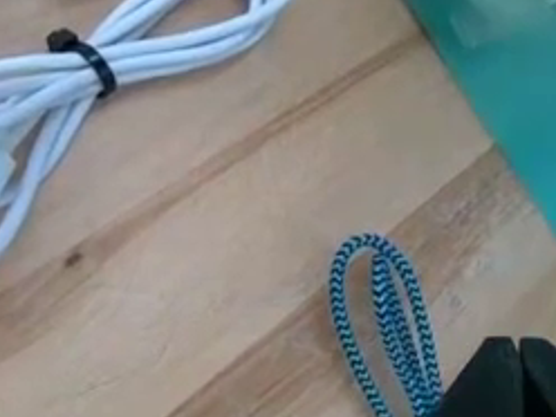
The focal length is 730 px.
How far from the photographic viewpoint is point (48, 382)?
7.26 inches

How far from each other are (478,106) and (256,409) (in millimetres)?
120

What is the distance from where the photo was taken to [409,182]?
0.226 meters

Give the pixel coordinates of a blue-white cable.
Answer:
(386, 317)

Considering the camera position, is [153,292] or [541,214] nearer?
[153,292]

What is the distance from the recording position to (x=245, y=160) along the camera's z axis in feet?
0.693

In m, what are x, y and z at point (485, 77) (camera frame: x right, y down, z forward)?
(0.066, -0.042, 0.225)

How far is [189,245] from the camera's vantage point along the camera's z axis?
20.1 centimetres

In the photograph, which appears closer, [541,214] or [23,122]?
[23,122]

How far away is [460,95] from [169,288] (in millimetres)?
114

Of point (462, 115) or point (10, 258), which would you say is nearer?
point (10, 258)

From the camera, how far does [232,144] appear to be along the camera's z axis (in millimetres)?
211

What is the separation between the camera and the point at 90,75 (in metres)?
0.193

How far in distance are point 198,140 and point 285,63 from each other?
0.036 metres

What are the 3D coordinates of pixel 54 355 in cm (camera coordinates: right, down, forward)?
(-5.1, 3.5, 18.6)

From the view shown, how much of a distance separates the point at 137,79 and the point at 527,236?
0.430 feet

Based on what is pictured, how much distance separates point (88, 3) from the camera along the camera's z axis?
20.8 cm

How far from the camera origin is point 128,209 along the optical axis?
0.199 metres
